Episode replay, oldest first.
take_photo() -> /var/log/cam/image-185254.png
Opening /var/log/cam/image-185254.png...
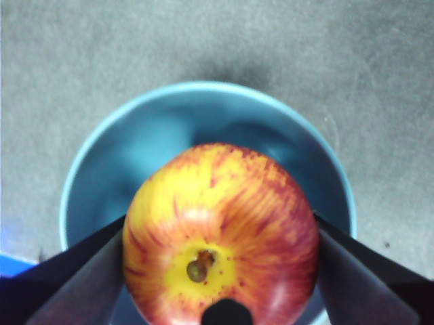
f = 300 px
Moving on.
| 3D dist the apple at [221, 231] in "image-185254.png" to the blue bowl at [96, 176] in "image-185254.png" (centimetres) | 7.5 |
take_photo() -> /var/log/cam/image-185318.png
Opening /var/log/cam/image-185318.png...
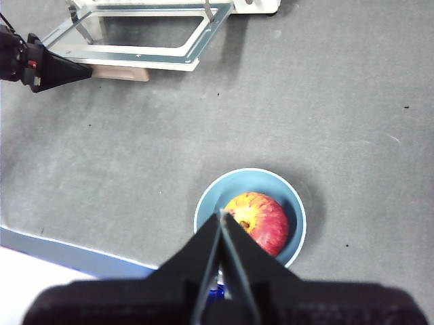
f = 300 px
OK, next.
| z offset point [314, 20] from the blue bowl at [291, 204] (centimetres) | 11.1 |
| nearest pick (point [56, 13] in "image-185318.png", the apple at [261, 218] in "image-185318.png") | apple at [261, 218] in "image-185318.png" |
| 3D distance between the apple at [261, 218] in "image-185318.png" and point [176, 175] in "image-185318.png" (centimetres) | 16.2 |
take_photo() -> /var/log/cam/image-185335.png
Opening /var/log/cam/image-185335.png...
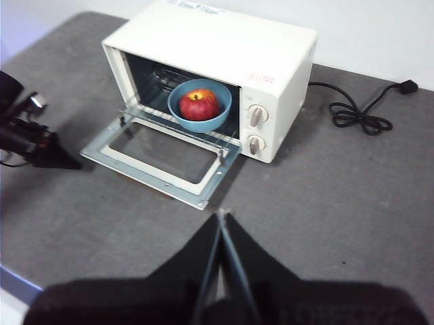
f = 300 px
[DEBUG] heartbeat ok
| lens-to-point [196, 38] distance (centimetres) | 57.2 |
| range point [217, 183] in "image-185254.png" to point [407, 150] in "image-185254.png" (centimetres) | 13.6 |
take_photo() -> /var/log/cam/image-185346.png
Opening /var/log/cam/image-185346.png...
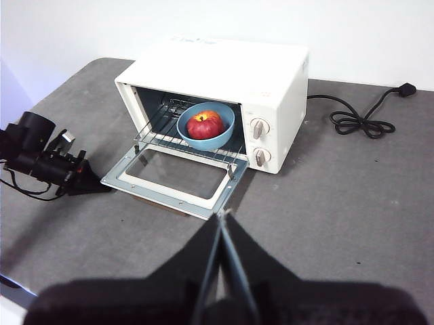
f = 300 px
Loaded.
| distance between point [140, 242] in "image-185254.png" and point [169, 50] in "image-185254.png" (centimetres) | 11.8 |
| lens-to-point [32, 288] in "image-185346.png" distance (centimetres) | 56.3 |
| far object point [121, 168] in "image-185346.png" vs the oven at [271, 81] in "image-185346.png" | point [121, 168] in "image-185346.png" |
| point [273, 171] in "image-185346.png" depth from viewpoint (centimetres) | 63.9 |
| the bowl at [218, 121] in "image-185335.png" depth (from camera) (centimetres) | 56.0 |
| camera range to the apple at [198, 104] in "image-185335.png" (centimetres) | 55.1 |
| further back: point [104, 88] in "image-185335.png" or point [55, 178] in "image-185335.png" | point [104, 88] in "image-185335.png" |
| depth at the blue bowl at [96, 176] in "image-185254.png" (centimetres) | 13.7 |
